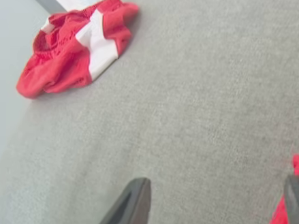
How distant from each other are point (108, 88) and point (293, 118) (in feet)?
0.769

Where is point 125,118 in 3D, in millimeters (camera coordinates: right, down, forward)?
(-22, 7, 345)

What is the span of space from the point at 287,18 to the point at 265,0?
0.042 m

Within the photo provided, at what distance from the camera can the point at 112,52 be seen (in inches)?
16.67

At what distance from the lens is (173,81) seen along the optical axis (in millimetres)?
323

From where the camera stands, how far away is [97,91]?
1.365 ft

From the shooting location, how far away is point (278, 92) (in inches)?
9.13

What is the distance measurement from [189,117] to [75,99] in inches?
8.09

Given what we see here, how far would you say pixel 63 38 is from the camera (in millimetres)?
545

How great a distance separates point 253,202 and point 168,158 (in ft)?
0.299

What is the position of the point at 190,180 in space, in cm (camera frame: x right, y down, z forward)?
(2.9, 5.0, 24.7)

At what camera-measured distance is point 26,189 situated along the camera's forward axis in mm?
430

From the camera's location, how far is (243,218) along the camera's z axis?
20.0 centimetres

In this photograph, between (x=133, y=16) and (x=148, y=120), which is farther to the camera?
(x=133, y=16)

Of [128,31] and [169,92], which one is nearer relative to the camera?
[169,92]

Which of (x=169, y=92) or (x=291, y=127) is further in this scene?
(x=169, y=92)

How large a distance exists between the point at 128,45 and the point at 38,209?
0.698ft

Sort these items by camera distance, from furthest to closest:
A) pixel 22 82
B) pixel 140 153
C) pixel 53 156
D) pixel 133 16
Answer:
pixel 22 82 > pixel 133 16 > pixel 53 156 > pixel 140 153

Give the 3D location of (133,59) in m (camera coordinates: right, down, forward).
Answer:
(-0.015, -0.056, 0.397)

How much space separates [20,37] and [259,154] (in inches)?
42.69

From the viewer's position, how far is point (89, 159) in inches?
14.10

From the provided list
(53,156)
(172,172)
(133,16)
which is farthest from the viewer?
(133,16)

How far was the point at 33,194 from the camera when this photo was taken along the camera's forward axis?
41.2 centimetres
